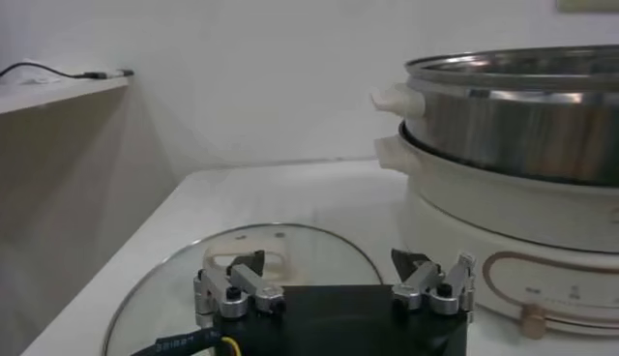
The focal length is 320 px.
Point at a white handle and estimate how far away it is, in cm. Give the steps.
Pixel: (398, 101)
Endpoints: (371, 100), (425, 100)
Apparent span = 425 - 371 = 54 px
Real span ~ 5.1 cm
Depth = focal length * real span / apparent span = 320 * 5.1 / 54 = 30.2 cm
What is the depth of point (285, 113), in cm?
66.7
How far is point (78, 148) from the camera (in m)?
0.70
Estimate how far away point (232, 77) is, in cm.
64.1
